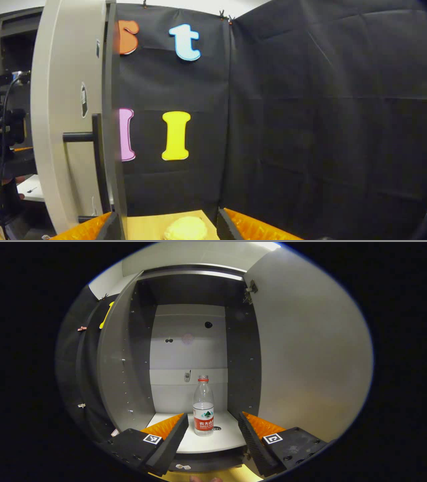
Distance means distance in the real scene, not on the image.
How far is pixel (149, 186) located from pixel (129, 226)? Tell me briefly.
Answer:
Straight line: 27.6 cm.
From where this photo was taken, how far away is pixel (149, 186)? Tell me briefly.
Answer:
91.5 cm or so.
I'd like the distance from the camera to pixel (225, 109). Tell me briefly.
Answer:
Around 108.6 cm.
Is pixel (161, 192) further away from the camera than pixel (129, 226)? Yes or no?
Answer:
yes
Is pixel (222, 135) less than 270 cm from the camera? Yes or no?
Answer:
yes
